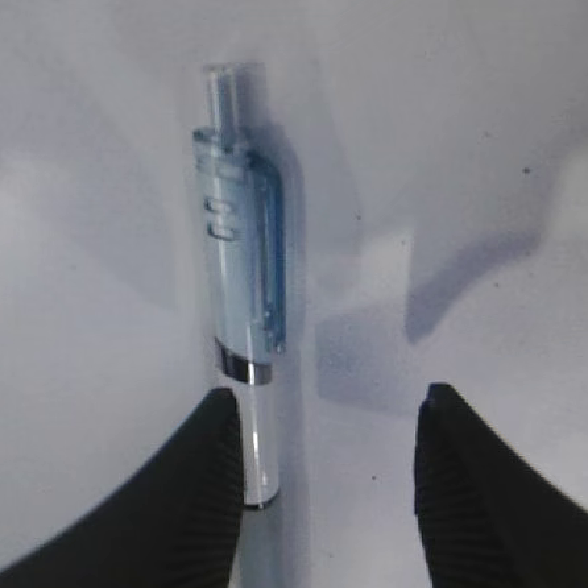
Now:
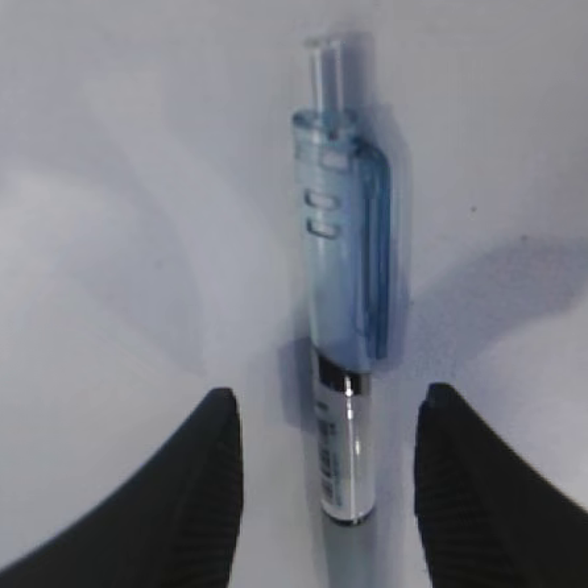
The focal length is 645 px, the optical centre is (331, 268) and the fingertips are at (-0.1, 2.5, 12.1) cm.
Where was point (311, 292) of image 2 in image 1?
[214, 289]
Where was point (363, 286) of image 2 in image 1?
[261, 285]
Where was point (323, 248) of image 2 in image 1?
[223, 249]
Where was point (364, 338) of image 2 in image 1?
[264, 332]
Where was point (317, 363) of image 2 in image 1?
[220, 354]
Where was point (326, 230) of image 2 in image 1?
[225, 233]
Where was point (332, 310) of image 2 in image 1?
[234, 306]
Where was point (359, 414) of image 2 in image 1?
[263, 403]
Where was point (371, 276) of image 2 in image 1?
[268, 275]
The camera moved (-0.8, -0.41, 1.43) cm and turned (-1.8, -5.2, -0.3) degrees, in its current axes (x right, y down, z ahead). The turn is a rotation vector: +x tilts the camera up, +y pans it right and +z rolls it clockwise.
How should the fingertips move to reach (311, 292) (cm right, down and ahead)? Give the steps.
In image 1: (214, 289)
Lens distortion: small
Without the rotation = (214, 289) rotated by (1.8, 5.2, 0.3) degrees = (274, 268)
Parallax in x = 274 - 311 = -37 px
Pixels from centre = 274 - 331 = -57 px
Depth = (focal length * move right - pixels from centre * move ahead) / parallax = (645 * (-0.8) - (-57) * 1.43) / (-37) = (-516 - (-81.51)) / (-37) = -434.49 / (-37) = 11.7 cm
Right of the camera = (x - centre x) * depth / focal length = (311 - 331) * 11.7 / 645 = -0.4 cm
Down from the camera = (y - centre y) * depth / focal length = (292 - 268) * 11.7 / 645 = 0.4 cm
From the fingertips = (right, down, depth) - fingertips = (-0.4, 0.4, 11.7) - (-0.1, 2.5, 12.1) = (-0.3, -2.1, -0.4) cm
Between the fingers? no
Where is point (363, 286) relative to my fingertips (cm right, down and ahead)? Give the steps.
In image 1: (261, 285)
Lens distortion: small
Without the rotation = (261, 285) rotated by (1.8, 5.2, 0.3) degrees = (320, 264)
Parallax in x = 320 - 363 = -43 px
Pixels from centre = 320 - 331 = -11 px
Depth = (focal length * move right - pixels from centre * move ahead) / parallax = (645 * (-0.8) - (-11) * 1.43) / (-43) = (-516 - (-15.73)) / (-43) = -500.27 / (-43) = 11.6 cm
Right of the camera = (x - centre x) * depth / focal length = (363 - 331) * 11.6 / 645 = 0.6 cm
Down from the camera = (y - centre y) * depth / focal length = (286 - 268) * 11.6 / 645 = 0.3 cm
From the fingertips = (right, down, depth) - fingertips = (0.6, 0.3, 11.6) - (-0.1, 2.5, 12.1) = (0.7, -2.2, -0.5) cm
Between the fingers? no
